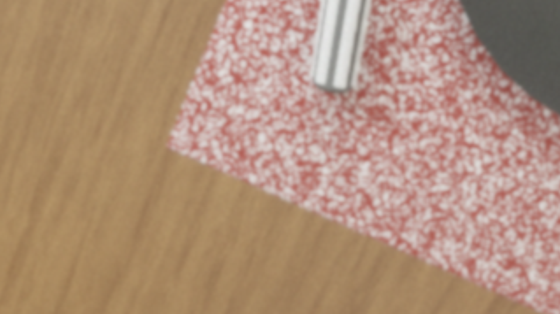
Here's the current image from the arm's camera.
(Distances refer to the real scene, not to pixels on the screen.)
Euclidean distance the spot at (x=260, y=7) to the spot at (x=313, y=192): 4.5 in
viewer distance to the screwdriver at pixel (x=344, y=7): 14.6 in
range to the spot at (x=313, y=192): 17.0 in
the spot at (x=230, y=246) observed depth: 44.9 in
